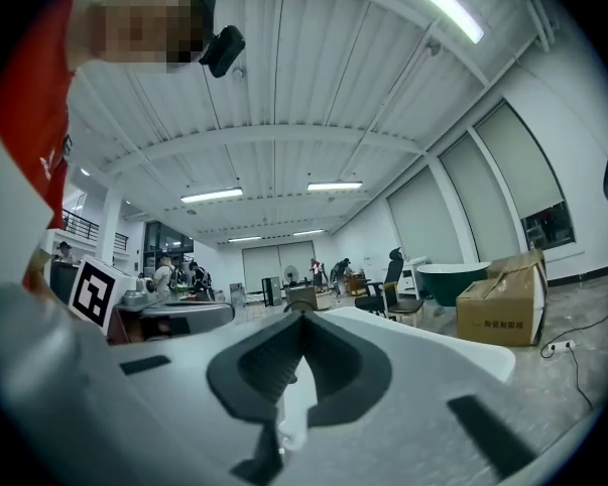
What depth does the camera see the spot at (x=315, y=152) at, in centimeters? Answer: ~235.2cm.
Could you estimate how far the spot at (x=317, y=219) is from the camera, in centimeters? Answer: ~522.6cm.
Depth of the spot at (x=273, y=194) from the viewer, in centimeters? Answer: ~345.6cm.
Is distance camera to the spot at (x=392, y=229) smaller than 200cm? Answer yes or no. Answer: No.
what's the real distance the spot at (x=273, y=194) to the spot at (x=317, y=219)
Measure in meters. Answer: ~2.149m.
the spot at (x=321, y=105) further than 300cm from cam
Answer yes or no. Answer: No.
